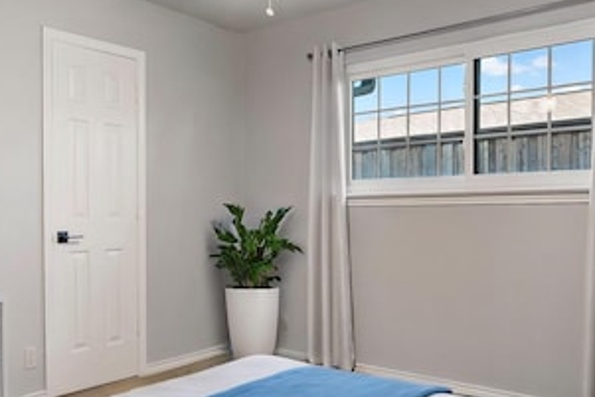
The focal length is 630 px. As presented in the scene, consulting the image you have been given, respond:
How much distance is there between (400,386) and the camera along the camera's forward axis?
7.00 ft

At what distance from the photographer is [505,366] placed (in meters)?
3.73

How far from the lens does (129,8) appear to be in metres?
4.05

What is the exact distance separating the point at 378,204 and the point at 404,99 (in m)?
0.70

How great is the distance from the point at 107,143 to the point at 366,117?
5.70ft

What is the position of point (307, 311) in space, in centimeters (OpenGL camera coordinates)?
(6, -79, -446)

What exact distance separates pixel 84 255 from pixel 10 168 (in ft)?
2.33

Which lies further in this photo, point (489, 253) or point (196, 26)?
point (196, 26)

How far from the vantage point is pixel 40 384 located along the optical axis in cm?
346

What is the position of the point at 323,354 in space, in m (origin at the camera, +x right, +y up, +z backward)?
(0.16, -1.05, -4.24)

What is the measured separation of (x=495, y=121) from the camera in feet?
12.8

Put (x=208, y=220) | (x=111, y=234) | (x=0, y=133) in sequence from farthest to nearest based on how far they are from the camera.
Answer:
(x=208, y=220) > (x=111, y=234) > (x=0, y=133)

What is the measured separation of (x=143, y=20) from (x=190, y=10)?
1.25 ft

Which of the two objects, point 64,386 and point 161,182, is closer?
point 64,386

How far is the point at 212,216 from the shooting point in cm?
466

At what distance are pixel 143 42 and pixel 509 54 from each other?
7.42 ft

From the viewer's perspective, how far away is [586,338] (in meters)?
3.36

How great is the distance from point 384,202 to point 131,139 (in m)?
1.69

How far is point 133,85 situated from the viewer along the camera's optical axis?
13.4 feet

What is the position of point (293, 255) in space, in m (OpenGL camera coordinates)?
(-0.04, -0.42, -4.61)

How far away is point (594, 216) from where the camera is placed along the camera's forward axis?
11.0ft

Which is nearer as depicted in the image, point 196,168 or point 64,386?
point 64,386

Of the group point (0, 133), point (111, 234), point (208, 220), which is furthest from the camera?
point (208, 220)
